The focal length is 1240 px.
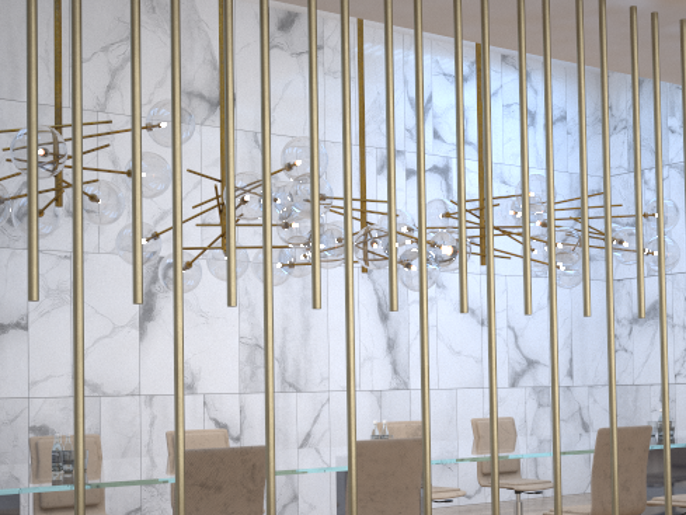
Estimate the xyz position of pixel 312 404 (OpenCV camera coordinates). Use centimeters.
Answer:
(-30, 144, 1221)

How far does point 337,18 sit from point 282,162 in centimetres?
562

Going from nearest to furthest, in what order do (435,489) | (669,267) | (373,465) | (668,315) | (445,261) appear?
(373,465), (445,261), (669,267), (435,489), (668,315)

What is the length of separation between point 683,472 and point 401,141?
5037mm

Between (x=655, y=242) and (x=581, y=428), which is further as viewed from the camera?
(x=581, y=428)

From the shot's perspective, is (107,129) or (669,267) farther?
(107,129)

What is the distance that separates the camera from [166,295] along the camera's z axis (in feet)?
37.6

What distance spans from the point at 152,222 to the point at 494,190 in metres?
4.15

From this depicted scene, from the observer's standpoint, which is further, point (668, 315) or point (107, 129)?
point (668, 315)

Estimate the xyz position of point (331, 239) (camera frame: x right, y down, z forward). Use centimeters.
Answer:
(-6, -11, 764)

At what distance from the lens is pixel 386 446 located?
6642mm

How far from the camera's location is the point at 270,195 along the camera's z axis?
10.1 ft

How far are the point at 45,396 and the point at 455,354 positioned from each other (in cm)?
449

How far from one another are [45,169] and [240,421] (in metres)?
5.57

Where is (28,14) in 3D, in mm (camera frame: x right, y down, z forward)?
(-675, -522, 2803)

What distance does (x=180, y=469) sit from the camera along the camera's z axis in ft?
9.46

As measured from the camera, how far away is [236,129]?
1206 cm

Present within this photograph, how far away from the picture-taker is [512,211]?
9.41 metres

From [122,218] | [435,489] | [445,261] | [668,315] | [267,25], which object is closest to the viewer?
[267,25]

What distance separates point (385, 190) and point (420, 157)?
9593 millimetres

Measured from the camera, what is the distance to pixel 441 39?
44.3 feet

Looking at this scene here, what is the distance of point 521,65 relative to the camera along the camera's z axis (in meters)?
3.61

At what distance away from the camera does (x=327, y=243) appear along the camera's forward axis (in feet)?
25.0
